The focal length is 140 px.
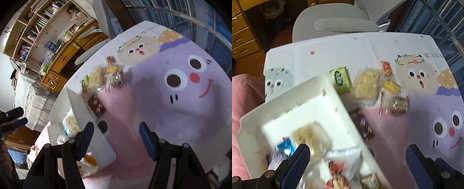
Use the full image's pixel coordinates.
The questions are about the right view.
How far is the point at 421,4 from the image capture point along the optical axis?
62.0 cm

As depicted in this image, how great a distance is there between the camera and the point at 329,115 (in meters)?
0.337

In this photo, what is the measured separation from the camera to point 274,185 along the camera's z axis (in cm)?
6.2

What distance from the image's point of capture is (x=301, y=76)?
0.371m

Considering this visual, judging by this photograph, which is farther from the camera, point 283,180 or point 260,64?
point 260,64

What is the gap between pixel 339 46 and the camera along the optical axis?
420 millimetres

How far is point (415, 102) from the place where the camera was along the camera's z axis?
37.8 centimetres

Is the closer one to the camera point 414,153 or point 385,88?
point 414,153

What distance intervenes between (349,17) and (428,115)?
0.715 metres

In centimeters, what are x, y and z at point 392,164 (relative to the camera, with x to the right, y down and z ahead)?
(11.3, 17.9, 30.7)

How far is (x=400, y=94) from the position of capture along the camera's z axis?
1.251 feet

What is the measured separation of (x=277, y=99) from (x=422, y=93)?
1.329 ft

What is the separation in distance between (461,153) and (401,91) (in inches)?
13.02

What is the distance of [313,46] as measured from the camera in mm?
414

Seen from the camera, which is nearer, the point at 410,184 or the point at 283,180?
the point at 283,180

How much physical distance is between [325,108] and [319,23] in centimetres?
29.4

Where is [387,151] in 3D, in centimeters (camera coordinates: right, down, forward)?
(10.0, 14.4, 31.9)
